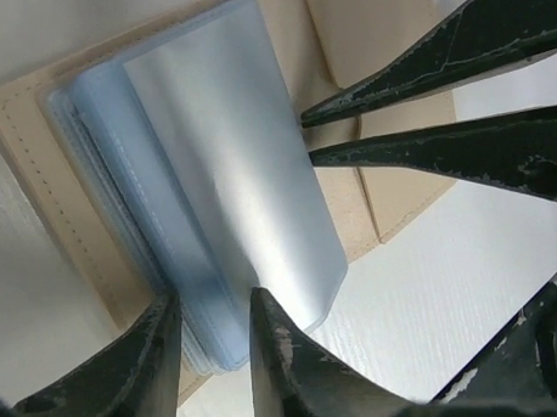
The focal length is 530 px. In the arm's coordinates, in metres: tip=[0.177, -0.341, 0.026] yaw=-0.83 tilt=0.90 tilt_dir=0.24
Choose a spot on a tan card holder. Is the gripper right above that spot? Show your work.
Tan card holder: pixel (347, 7)
Where the gripper would land: (213, 300)
Gap right in the image ≈ 0.062 m
Gap up in the image ≈ 0.093 m
Image right, in the arm's axes = (cos(yaw), sin(yaw)) = (cos(-0.83), sin(-0.83)) = (0.675, -0.738)
Image up, in the arm's axes = (-sin(yaw), cos(yaw)) = (0.738, 0.675)
Move = gap right * image right + gap up * image up = 0.062 * (0.675, -0.738) + 0.093 * (0.738, 0.675) = (0.110, 0.017) m
Goal = tip + move = (0.177, -0.341) + (0.110, 0.017) = (0.287, -0.324) m
Length of the move = sqrt(0.110^2 + 0.017^2) = 0.111 m
Lined up (within 0.02 m)? 0.111 >= 0.02, so no
